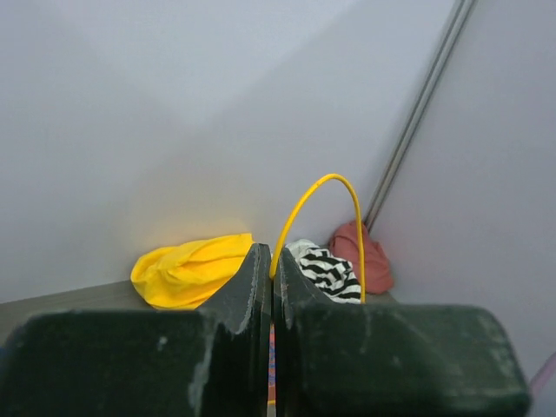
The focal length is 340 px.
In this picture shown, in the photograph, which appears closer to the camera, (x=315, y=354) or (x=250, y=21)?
(x=315, y=354)

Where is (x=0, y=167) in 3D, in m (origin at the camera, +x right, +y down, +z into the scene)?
(-0.456, -0.070, 0.552)

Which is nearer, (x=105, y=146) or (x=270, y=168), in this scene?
(x=105, y=146)

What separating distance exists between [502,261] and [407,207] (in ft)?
0.909

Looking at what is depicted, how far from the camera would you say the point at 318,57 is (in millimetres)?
683

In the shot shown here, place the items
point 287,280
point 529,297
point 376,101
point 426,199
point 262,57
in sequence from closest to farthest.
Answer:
point 287,280 → point 262,57 → point 529,297 → point 376,101 → point 426,199

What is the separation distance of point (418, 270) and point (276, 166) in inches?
19.03

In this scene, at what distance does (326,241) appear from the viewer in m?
1.069

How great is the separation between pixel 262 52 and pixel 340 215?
54.1cm

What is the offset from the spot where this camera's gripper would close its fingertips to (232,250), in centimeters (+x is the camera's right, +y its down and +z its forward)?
(-10.5, 7.6, 64.6)

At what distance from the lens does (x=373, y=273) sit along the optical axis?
0.959 m

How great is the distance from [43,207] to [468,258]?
0.899 metres

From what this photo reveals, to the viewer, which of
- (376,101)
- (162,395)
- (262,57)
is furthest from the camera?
(376,101)

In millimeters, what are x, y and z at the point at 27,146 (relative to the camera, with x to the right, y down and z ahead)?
(-411, -104, 551)

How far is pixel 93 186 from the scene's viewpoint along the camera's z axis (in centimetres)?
64.0

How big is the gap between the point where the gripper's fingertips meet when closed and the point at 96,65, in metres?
0.532

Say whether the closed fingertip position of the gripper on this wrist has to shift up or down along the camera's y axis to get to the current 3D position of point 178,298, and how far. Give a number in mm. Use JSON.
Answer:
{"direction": "down", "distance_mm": 174}

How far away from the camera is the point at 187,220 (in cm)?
78.2

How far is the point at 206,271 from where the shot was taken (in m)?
0.742

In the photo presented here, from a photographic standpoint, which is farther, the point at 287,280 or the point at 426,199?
the point at 426,199

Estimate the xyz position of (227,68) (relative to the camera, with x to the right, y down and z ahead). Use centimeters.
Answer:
(-9.4, -25.9, 61.9)

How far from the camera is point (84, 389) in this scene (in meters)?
0.029

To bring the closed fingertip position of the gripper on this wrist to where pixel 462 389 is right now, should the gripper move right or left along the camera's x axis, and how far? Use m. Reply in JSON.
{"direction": "right", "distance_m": 0.019}

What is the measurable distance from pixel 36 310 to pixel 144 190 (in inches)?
13.42

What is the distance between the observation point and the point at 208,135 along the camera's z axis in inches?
26.89

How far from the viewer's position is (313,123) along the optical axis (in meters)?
0.776

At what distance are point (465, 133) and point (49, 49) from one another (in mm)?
807
